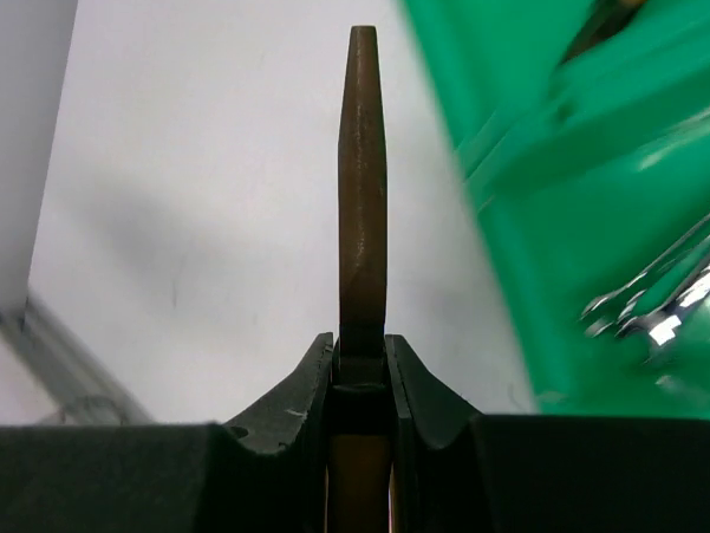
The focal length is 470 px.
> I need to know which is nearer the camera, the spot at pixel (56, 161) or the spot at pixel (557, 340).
The spot at pixel (557, 340)
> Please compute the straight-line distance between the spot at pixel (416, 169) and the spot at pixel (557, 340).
About 129 millimeters
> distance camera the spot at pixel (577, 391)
About 186 millimeters
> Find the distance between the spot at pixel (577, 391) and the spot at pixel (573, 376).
About 7 millimeters
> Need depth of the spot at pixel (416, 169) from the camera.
About 273 millimeters
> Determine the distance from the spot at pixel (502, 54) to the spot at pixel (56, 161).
About 489 millimeters
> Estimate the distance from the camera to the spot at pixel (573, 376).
About 191 millimeters
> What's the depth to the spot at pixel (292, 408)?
About 87 millimeters
